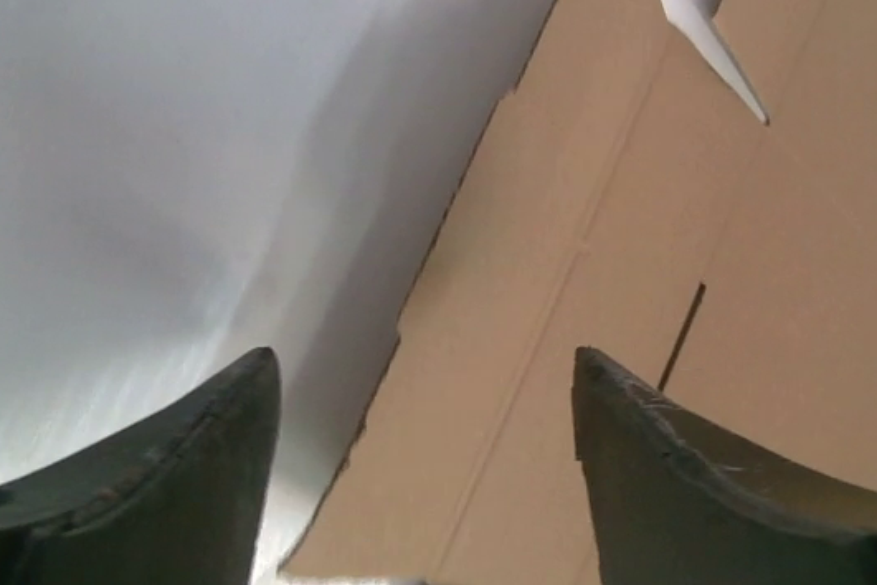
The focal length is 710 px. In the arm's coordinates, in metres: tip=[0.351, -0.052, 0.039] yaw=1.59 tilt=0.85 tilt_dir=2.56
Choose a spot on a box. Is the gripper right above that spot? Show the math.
Box: at (795, 260)
Where the gripper would land: (355, 331)
Offset right in the picture ≈ 0.191 m
Offset up in the picture ≈ -0.002 m
Picture right, in the arm's axes = (cos(yaw), sin(yaw)) = (cos(1.59), sin(1.59)) = (-0.019, 1.000)
Picture up, in the arm's axes = (-sin(yaw), cos(yaw)) = (-1.000, -0.019)
Move = offset right × picture right + offset up × picture up = 0.191 × (-0.019, 1.000) + (-0.002) × (-1.000, -0.019) = (-0.002, 0.191) m
Goal = tip + move = (0.351, -0.052) + (-0.002, 0.191) = (0.349, 0.139) m
Distance to move = √((-0.002)² + 0.191²) = 0.191 m
Lined up (within 0.02 m)? 0.191 ≥ 0.02, so no
